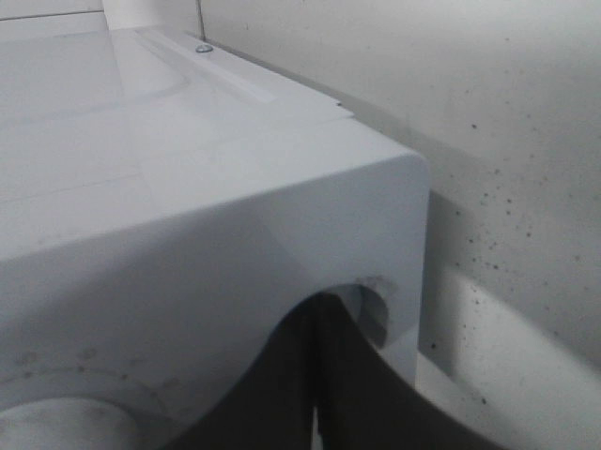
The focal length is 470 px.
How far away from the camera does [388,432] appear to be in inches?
2.52

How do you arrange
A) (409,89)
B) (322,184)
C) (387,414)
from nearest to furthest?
1. (387,414)
2. (322,184)
3. (409,89)

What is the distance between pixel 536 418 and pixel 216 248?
9.0 centimetres

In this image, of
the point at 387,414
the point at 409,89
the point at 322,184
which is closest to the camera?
the point at 387,414

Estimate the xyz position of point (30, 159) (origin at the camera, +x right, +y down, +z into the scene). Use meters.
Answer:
(-0.060, -0.011, 0.106)

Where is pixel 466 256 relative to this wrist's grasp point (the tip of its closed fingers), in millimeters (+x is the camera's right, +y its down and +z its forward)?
(44, -18, 8)

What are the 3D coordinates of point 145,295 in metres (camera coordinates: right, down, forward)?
(-0.028, 0.016, 0.085)

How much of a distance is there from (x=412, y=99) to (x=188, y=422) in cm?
10.1

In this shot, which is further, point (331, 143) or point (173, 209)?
point (331, 143)

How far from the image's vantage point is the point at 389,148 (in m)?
0.109

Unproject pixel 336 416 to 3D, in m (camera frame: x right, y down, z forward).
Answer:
(0.005, 0.031, 0.069)

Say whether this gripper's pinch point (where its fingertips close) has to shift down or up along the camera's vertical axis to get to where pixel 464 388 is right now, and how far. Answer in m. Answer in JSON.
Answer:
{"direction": "down", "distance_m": 0.022}

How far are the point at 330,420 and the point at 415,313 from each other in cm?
5.7

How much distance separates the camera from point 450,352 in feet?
0.468

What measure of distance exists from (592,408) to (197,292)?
0.087 metres

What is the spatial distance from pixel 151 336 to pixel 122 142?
51mm

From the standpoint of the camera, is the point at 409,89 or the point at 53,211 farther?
the point at 409,89

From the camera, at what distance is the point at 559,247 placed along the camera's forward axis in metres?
0.101

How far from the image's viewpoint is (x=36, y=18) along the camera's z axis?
65.8cm

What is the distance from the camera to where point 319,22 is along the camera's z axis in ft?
0.577

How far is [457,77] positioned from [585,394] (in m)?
0.078

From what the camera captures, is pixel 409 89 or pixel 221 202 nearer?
pixel 221 202

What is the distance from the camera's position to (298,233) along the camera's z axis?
0.097 meters

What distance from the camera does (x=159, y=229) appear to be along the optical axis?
0.083m

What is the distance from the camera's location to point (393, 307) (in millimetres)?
118

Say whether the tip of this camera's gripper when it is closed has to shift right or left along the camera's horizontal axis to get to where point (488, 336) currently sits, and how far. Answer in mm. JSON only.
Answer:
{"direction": "right", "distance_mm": 50}

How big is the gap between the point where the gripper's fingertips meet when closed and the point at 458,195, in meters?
0.054
